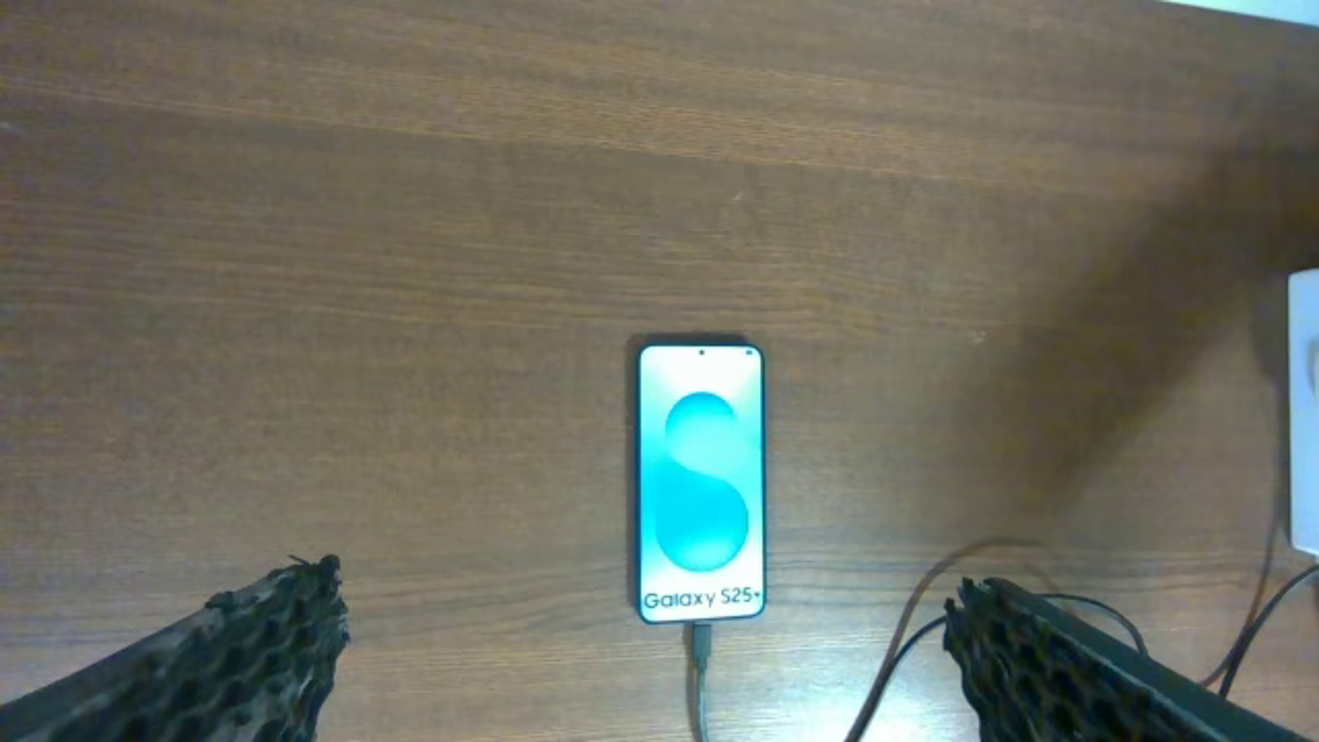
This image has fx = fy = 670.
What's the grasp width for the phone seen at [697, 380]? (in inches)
3.0 inches
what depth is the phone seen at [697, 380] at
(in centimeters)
Approximately 38.8 centimeters.
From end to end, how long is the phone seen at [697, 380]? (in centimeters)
That's around 15.7 centimeters.
